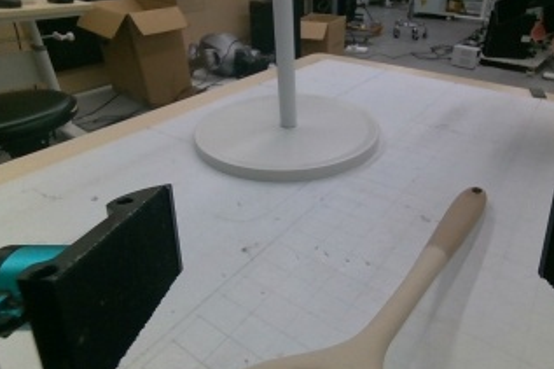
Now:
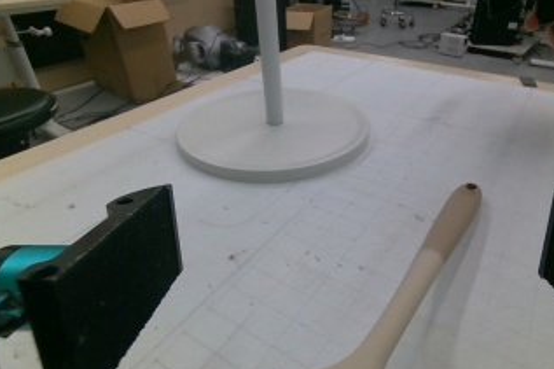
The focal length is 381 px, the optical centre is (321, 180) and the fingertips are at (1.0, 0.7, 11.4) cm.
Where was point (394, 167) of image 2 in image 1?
[402, 170]
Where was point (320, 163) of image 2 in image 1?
[331, 165]
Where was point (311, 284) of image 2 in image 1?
[320, 276]
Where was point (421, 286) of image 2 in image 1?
[424, 281]
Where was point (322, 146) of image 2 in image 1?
[333, 148]
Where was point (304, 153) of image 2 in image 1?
[316, 154]
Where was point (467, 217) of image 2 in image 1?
[471, 219]
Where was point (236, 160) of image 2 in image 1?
[251, 159]
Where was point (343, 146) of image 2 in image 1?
[353, 149]
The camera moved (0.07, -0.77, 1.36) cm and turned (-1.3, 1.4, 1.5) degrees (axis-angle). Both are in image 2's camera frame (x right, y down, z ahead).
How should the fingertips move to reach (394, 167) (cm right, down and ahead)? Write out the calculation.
Same point in image 1: (402, 170)
Lens distortion: small
Without the rotation = (402, 170) rotated by (1.3, -1.4, -1.5) degrees = (392, 159)
Shift in y = 159 − 167 = -8 px, too small to triangulate
Depth by eye ≈ 36.7 cm
Right of the camera = (x − centre x) × depth / focal length = (394 − 321) × 36.7 / 381 = 7.0 cm
Down from the camera = (y − centre y) × depth / focal length = (167 − 180) × 36.7 / 381 = -1.3 cm
Offset = (right, down, depth) − fingertips = (7.0, -1.3, 36.7) − (1.0, 0.7, 11.4) = (6.0, -2.0, 25.3) cm
Between the fingers? no
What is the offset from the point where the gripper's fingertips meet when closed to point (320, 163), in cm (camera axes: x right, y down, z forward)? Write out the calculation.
Same point in image 1: (331, 165)
Lens distortion: small
Without the rotation = (331, 165) rotated by (1.3, -1.4, -1.5) degrees = (321, 156)
Shift in y = 156 − 163 = -7 px, too small to triangulate
Depth by eye ≈ 35.1 cm
Right of the camera = (x − centre x) × depth / focal length = (320 − 321) × 35.1 / 381 = -0.1 cm
Down from the camera = (y − centre y) × depth / focal length = (163 − 180) × 35.1 / 381 = -1.6 cm
Offset = (right, down, depth) − fingertips = (-0.1, -1.6, 35.1) − (1.0, 0.7, 11.4) = (-1.1, -2.3, 23.7) cm
Between the fingers? no
